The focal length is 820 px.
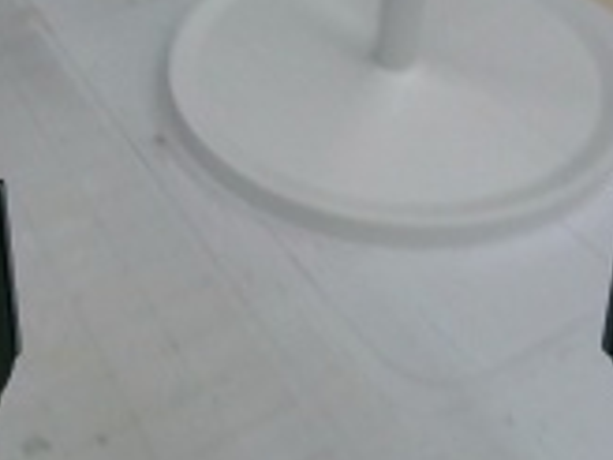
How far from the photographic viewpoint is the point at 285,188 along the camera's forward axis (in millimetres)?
317

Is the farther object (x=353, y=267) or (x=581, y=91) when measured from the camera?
(x=581, y=91)

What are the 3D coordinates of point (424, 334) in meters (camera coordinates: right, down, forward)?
(0.040, 0.036, 0.287)

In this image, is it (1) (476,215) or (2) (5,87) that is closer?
(1) (476,215)

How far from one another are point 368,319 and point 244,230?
0.061 meters

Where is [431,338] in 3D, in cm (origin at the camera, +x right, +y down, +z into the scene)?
(4.2, 3.7, 28.7)

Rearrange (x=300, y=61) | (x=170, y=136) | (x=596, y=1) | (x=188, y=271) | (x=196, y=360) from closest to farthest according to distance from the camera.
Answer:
(x=196, y=360) < (x=188, y=271) < (x=170, y=136) < (x=300, y=61) < (x=596, y=1)

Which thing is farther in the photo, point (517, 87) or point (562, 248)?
point (517, 87)

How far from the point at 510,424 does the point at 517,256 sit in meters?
0.072

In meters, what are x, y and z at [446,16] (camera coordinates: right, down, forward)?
(0.068, -0.105, 0.404)

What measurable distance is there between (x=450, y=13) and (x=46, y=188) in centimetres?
21.4

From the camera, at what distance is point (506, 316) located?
29.5 cm

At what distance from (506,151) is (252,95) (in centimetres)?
11.0

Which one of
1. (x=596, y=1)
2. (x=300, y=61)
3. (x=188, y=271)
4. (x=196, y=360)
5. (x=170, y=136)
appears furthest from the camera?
(x=596, y=1)

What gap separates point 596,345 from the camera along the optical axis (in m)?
0.288

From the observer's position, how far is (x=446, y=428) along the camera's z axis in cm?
26.4

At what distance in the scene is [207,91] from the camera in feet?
1.174

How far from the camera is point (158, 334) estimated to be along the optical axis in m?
0.281

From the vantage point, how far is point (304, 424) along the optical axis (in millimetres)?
262

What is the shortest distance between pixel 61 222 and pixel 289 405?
0.119 meters

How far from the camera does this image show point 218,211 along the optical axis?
1.058 ft

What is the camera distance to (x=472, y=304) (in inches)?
11.72

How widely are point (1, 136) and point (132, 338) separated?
5.01 inches
